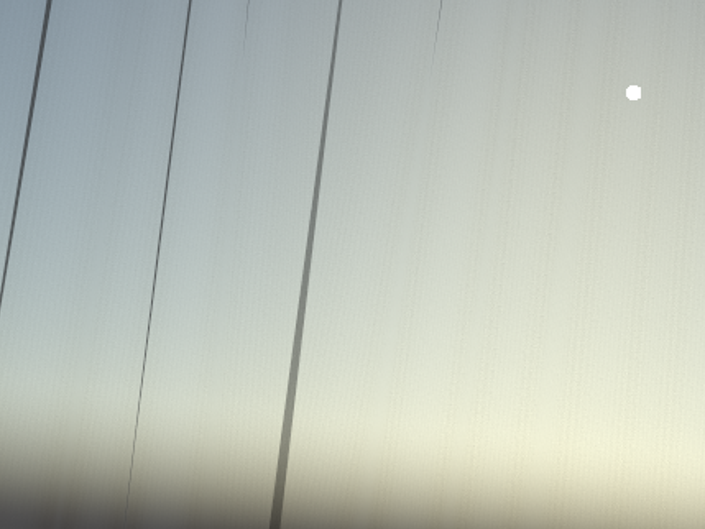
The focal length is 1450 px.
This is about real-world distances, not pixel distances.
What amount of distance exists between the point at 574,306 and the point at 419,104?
411mm

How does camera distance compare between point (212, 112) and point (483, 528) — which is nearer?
point (483, 528)

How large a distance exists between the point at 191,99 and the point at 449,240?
44cm

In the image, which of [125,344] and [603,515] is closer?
[603,515]

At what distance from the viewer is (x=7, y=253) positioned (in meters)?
2.16

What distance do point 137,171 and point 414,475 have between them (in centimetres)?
63

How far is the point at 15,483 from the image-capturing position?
2111 mm

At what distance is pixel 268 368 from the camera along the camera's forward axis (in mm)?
2044

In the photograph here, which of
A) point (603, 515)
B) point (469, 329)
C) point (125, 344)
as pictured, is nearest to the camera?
point (603, 515)

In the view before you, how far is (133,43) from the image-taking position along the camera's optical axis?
2.21 meters

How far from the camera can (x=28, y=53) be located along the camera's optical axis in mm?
2326

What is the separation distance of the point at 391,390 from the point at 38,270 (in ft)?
1.93

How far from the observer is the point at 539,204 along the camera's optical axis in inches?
79.1

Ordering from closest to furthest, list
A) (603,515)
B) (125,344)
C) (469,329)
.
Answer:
(603,515) → (469,329) → (125,344)

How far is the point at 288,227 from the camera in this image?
2.08 m

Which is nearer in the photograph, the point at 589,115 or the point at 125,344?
the point at 589,115

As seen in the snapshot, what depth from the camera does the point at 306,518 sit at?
6.49ft

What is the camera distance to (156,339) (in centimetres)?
205

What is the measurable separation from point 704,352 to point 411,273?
40 centimetres

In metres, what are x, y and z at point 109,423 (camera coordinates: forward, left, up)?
(2.10, 0.35, -0.23)

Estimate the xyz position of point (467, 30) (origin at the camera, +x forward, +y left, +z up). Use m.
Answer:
(2.02, -0.16, 0.33)

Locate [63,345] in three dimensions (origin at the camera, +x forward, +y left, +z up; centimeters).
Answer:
(218, 43, -12)

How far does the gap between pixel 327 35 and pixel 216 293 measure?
0.41 metres
